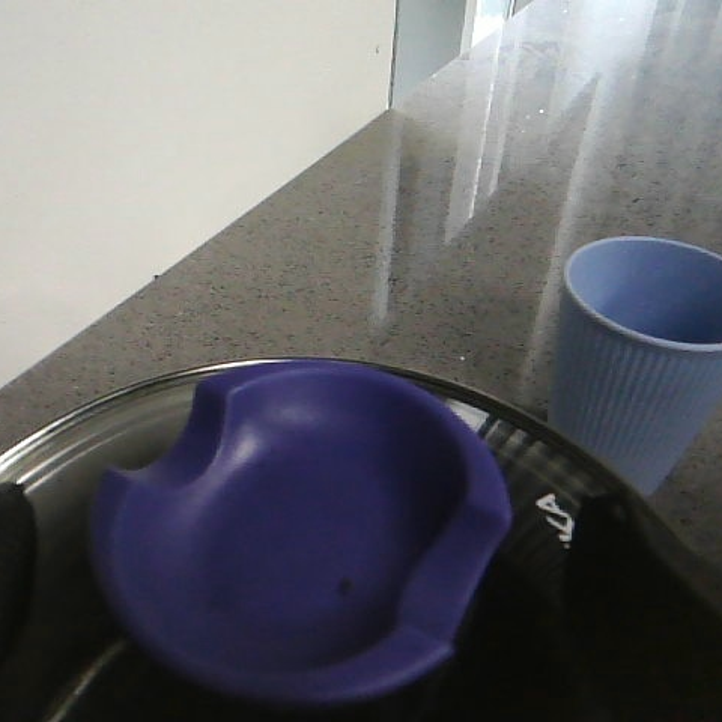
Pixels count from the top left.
Input: Give the straight-line distance between the pale blue ribbed cup near <662, 322> and the tool tip. [mm] Answer in JSON.
Output: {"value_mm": 289}
